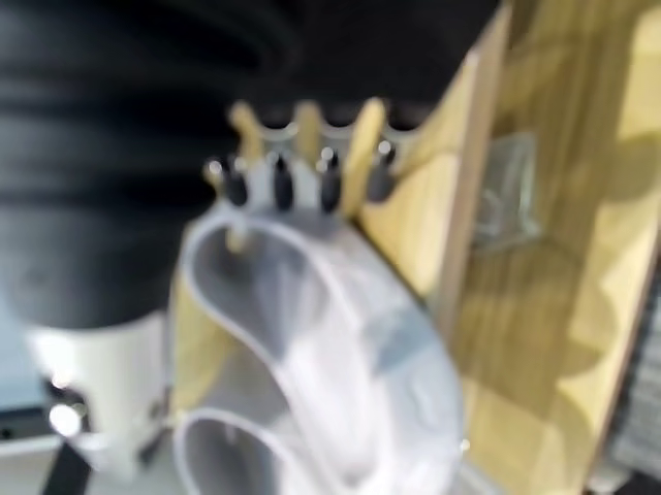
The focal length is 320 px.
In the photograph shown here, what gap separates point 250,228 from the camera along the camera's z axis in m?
0.189

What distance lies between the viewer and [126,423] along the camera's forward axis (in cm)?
10.5

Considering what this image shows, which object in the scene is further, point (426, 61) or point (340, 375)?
point (340, 375)

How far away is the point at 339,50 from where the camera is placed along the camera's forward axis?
0.220 ft

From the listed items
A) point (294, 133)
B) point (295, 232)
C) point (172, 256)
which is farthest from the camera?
point (295, 232)

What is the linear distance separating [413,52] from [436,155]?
0.107 meters

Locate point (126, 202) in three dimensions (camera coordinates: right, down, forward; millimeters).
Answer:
(-37, -12, 65)

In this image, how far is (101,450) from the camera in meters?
0.107

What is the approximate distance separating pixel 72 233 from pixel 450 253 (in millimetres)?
159

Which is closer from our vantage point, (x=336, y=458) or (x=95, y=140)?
(x=95, y=140)

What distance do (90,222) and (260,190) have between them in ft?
0.469

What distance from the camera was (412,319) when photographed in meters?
0.159

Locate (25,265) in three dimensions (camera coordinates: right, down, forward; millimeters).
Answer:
(-61, 0, 69)

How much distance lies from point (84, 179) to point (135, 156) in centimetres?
1.0

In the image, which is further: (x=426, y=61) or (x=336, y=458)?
(x=336, y=458)

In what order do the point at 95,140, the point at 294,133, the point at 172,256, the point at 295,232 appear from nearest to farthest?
the point at 95,140 → the point at 172,256 → the point at 294,133 → the point at 295,232

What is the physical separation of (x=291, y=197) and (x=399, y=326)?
8.5 centimetres

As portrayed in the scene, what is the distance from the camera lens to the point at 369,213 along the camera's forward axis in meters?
0.206

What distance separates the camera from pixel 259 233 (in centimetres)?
20.7

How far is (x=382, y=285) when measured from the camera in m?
0.161

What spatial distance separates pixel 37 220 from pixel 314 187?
0.172m

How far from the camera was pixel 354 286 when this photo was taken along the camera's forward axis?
157 millimetres

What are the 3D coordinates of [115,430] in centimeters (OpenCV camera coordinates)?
(-6.4, 5.4, 10.5)
